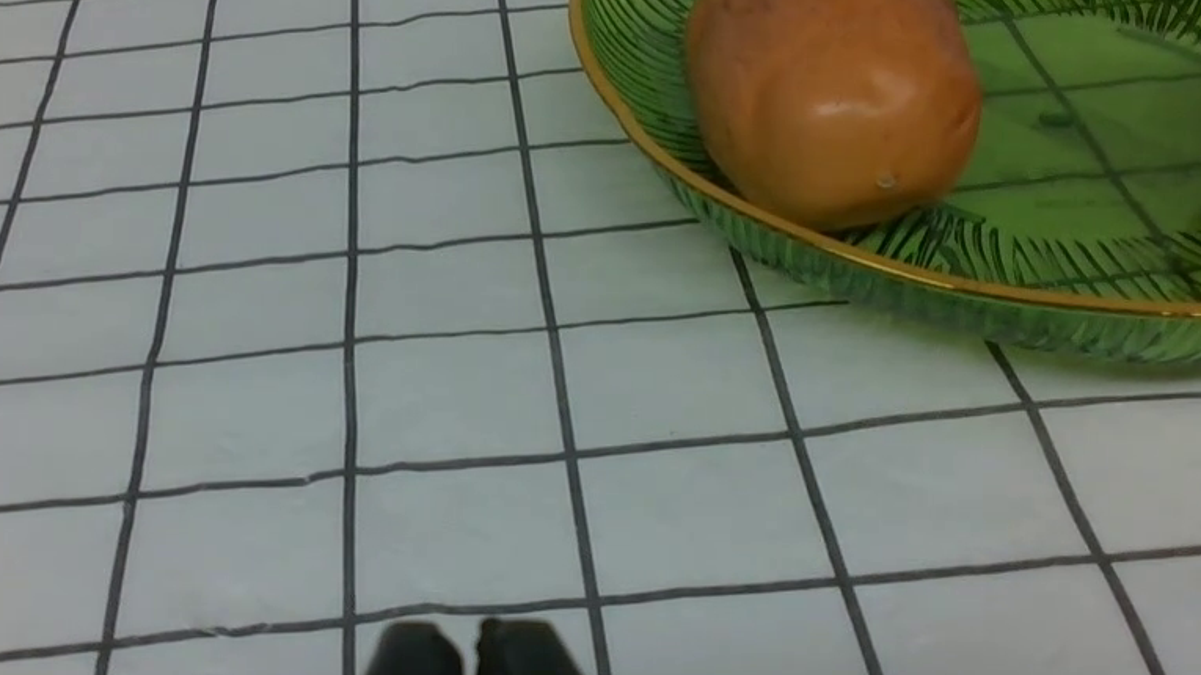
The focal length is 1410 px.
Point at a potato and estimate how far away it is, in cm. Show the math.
Location: (831, 71)
Endpoints: (697, 121), (964, 38)
Size in the image = √((964 − 697)² + (121 − 38)²) = 280 px
Real size ≈ 6.1 cm
Distance = focal length × real size ÷ size in the image = 1410 × 6.1 ÷ 280 = 30.7 cm
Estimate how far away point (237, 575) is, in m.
0.289
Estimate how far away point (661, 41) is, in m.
0.403
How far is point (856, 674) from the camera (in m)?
0.258
